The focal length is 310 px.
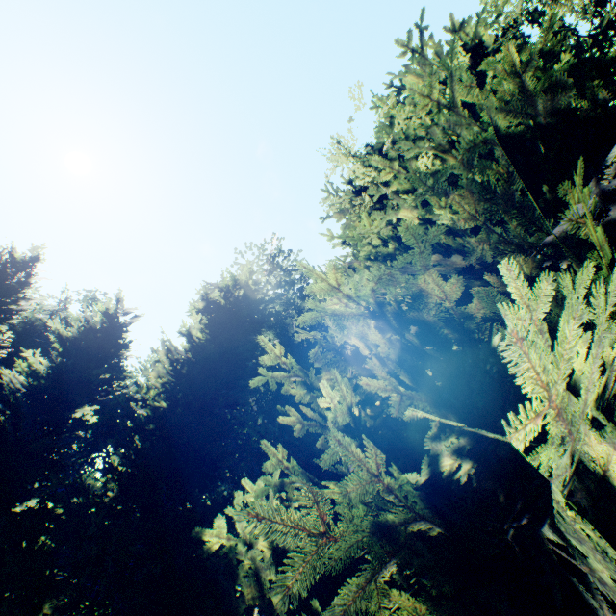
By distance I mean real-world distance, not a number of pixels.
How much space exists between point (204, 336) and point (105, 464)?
564 centimetres

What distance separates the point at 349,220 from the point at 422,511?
475 inches

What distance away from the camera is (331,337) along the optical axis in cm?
687

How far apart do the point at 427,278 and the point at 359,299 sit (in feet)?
3.29

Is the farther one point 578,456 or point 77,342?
point 77,342

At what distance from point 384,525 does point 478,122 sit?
8.77m

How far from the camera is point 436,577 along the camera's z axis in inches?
106

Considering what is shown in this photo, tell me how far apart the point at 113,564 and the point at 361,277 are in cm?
940

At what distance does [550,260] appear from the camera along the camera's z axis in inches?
162

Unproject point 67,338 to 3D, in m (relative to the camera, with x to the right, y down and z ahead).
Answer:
(-9.59, 1.21, 12.30)

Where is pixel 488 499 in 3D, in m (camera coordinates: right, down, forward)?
(2.35, 2.49, 4.01)

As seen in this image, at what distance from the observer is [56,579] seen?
773 centimetres

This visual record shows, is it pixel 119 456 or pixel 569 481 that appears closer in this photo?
pixel 569 481

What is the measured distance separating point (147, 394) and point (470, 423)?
10844mm

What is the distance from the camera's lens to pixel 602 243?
2135 millimetres

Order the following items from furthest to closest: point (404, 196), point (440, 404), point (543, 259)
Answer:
point (404, 196)
point (543, 259)
point (440, 404)

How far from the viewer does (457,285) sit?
4.25 metres

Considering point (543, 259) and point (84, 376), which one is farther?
point (84, 376)

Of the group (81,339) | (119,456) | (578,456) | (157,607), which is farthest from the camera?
(81,339)

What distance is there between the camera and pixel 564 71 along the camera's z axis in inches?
249

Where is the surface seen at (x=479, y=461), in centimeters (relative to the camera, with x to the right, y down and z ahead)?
(219, 195, 392)

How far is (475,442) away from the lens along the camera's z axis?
3520 millimetres

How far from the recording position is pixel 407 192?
8.01 metres
